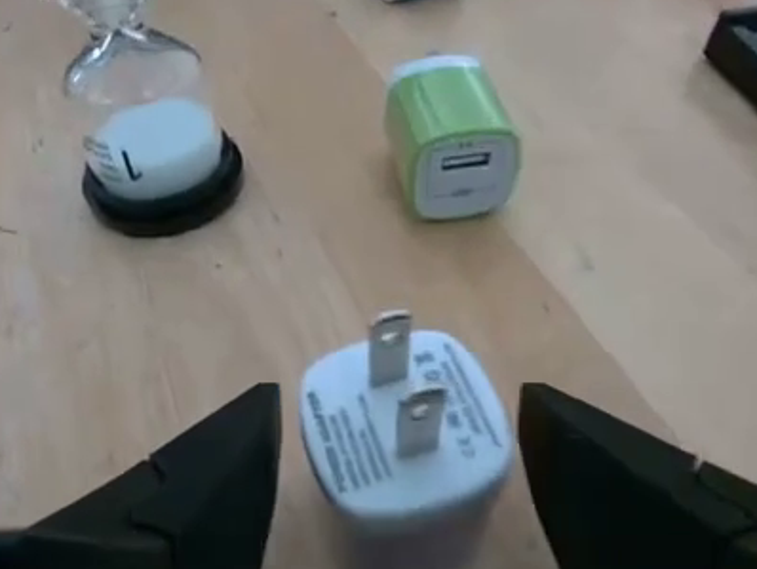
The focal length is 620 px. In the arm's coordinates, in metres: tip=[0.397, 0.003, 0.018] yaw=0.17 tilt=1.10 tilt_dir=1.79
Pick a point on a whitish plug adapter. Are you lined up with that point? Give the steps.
Whitish plug adapter: pixel (406, 431)
Where the gripper would land, going straight down: (399, 406)
Gap right in the picture ≈ 0.000 m
Gap up in the picture ≈ -0.016 m
Picture right, in the arm's axes = (cos(yaw), sin(yaw)) = (cos(0.17), sin(0.17)) = (0.986, 0.169)
Picture up, in the arm's axes = (-sin(yaw), cos(yaw)) = (-0.169, 0.986)
Move = gap right * picture right + gap up * picture up = 0.000 * (0.986, 0.169) + (-0.016) * (-0.169, 0.986) = (0.003, -0.016) m
New position = tip + move = (0.397, 0.003) + (0.003, -0.016) = (0.400, -0.013) m
Distance to move = sqrt(0.003^2 + (-0.016)^2) = 0.016 m
Lined up (within 0.02 m)? 0.016 < 0.02, so yes
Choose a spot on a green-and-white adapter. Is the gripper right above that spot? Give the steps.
Green-and-white adapter: pixel (451, 137)
Where the gripper would land, going straight down: (399, 406)
Gap right in the picture ≈ 0.016 m
Gap up in the picture ≈ 0.069 m
Picture right, in the arm's axes = (cos(yaw), sin(yaw)) = (cos(0.17), sin(0.17)) = (0.986, 0.169)
Picture up, in the arm's axes = (-sin(yaw), cos(yaw)) = (-0.169, 0.986)
Move = gap right * picture right + gap up * picture up = 0.016 * (0.986, 0.169) + 0.069 * (-0.169, 0.986) = (0.004, 0.071) m
New position = tip + move = (0.397, 0.003) + (0.004, 0.071) = (0.401, 0.074) m
Distance to move = sqrt(0.004^2 + 0.071^2) = 0.071 m
Lined up (within 0.02 m)? 0.071 >= 0.02, so no
